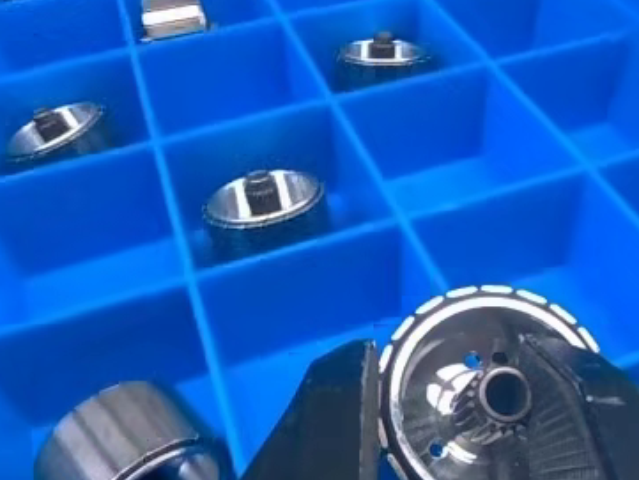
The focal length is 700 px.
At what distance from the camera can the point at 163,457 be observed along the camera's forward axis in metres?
0.12

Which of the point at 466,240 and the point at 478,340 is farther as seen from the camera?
the point at 466,240

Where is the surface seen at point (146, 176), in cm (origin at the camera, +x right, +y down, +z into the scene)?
(-4.6, -1.7, 19.0)

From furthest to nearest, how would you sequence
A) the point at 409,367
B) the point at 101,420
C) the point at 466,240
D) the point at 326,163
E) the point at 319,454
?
the point at 326,163 → the point at 466,240 → the point at 101,420 → the point at 409,367 → the point at 319,454

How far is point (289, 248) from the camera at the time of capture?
15.2 cm

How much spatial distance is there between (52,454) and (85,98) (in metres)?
0.13

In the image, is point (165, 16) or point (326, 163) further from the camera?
point (165, 16)

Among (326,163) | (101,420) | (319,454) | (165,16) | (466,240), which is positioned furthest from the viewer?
(165,16)

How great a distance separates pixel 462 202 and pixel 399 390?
0.219ft

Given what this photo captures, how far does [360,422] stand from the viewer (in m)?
0.07

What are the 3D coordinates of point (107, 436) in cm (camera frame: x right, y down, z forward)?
(-3.8, 3.6, 12.4)

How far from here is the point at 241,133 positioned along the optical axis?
0.638 ft

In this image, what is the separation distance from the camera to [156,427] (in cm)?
12.8

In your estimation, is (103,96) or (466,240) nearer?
(466,240)

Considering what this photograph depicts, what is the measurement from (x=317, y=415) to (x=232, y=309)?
0.08m

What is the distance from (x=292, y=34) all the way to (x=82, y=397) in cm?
13.2

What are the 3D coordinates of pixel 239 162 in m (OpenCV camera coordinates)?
(-0.022, -0.021, 0.197)

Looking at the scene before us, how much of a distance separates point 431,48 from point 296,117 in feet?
0.21

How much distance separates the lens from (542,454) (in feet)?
0.27

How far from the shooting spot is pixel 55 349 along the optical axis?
144 millimetres

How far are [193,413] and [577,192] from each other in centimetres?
10.2

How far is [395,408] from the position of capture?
0.10m

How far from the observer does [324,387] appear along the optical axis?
8.0 centimetres
